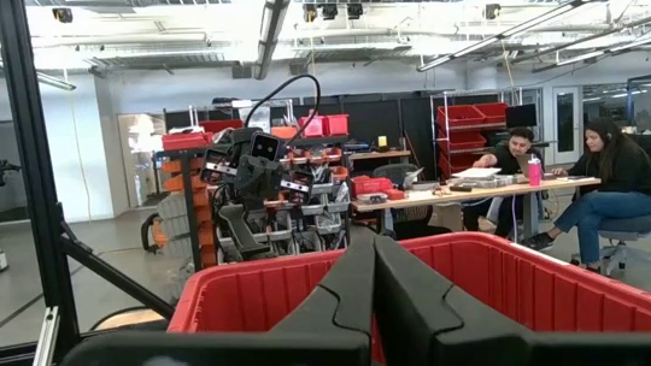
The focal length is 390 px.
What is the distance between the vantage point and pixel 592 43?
5120 millimetres

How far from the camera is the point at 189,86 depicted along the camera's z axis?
503.0 centimetres

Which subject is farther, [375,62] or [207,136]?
[375,62]

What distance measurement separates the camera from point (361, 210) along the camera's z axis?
2.341 meters

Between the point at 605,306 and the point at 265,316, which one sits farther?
the point at 265,316

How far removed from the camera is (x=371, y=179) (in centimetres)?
263.9

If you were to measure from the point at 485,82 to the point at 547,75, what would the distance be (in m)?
0.871

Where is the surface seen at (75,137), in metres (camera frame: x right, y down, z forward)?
(-3.142, -0.568, 4.884)

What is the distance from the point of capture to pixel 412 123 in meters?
4.961

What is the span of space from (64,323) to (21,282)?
3.732 m

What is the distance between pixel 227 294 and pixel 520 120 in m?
4.618

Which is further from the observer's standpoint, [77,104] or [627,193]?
[77,104]

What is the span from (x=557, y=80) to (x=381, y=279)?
625.4 centimetres

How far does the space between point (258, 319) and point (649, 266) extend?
3.422 m

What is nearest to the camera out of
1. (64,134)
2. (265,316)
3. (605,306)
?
(605,306)

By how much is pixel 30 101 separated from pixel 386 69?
4939mm

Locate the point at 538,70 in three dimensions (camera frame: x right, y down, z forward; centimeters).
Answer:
(292.3, -154.8, 524.7)

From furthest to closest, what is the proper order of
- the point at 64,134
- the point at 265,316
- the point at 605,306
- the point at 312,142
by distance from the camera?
the point at 64,134 → the point at 312,142 → the point at 265,316 → the point at 605,306

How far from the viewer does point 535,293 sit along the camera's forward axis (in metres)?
0.465

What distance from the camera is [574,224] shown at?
2.750 m

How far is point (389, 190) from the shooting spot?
2542 millimetres

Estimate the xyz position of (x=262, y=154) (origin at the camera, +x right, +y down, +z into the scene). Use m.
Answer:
(-0.112, -0.050, 0.692)

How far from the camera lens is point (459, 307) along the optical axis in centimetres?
6.4
